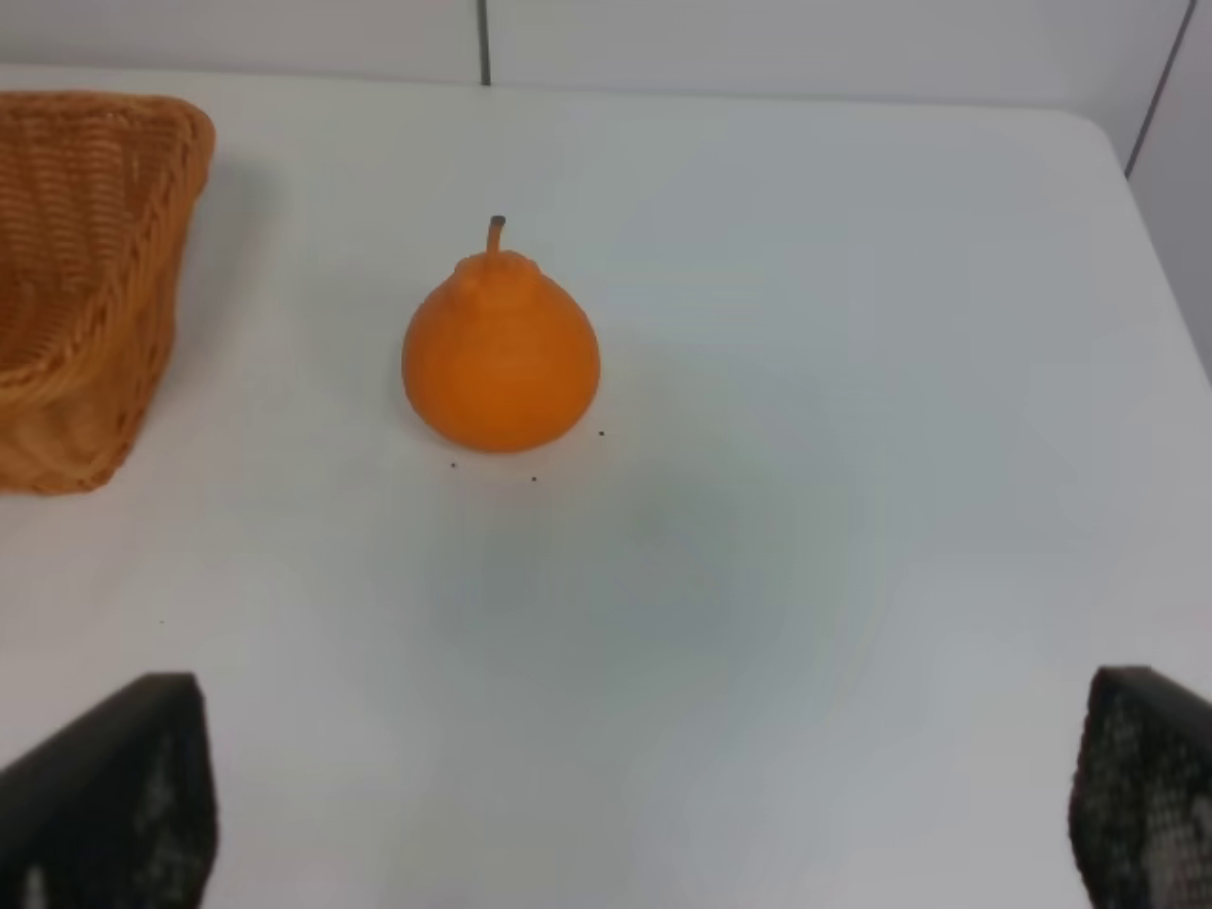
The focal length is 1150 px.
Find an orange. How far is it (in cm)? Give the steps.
Position in the image: (499, 356)
Edges: (432, 294), (581, 417)
Span in the image = sqrt((581 - 432)^2 + (417 - 294)^2) = 193 px
Real span ≈ 8.1 cm
Depth = focal length * real span / span in the image = 1150 * 8.1 / 193 = 48.3 cm
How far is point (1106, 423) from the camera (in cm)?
51.9
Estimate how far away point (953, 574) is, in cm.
46.3
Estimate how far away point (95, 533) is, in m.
0.469
